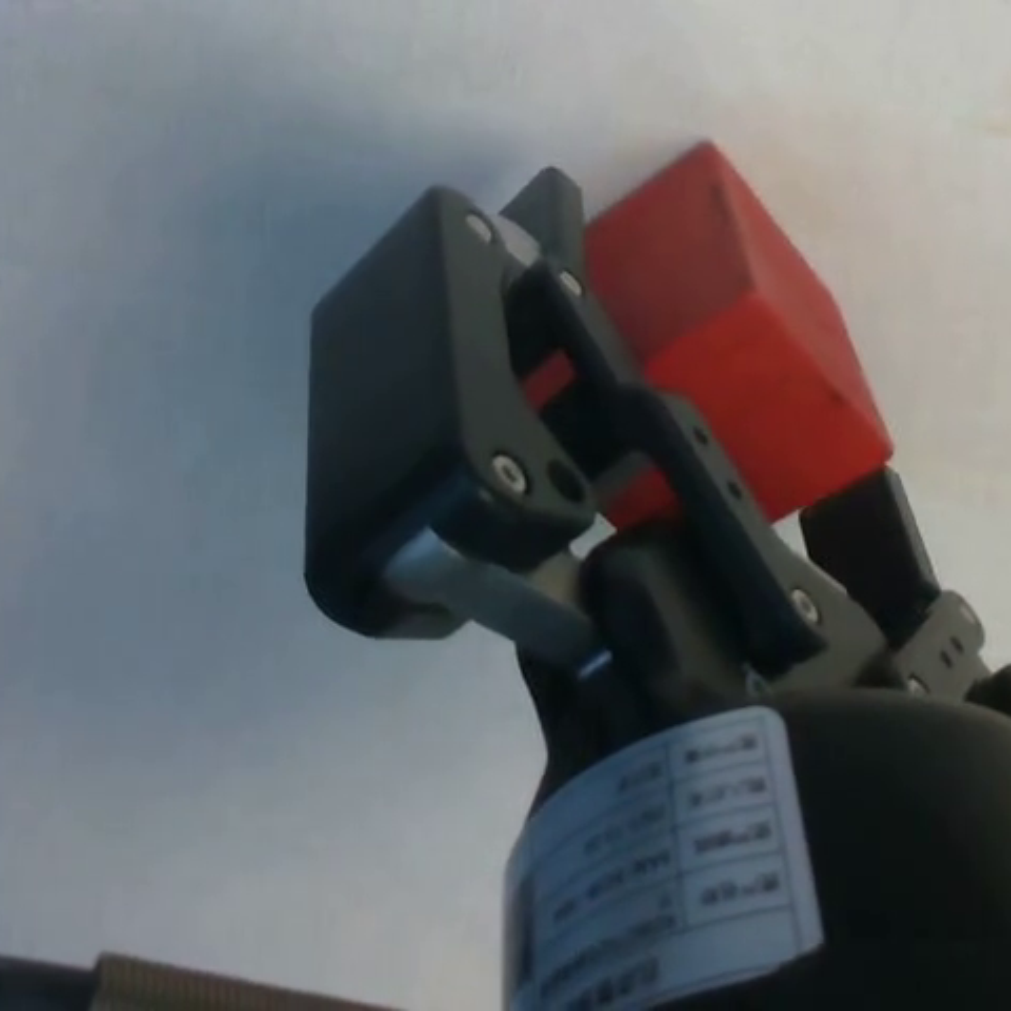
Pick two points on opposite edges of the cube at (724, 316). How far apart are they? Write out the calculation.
Actual size ≈ 6.8 cm
Endpoints: (633, 194), (850, 484)
Apparent size = √((850 − 633)² + (484 − 194)²) = 362 px
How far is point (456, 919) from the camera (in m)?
0.42
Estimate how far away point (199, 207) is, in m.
0.25
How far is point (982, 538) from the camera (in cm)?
31.0
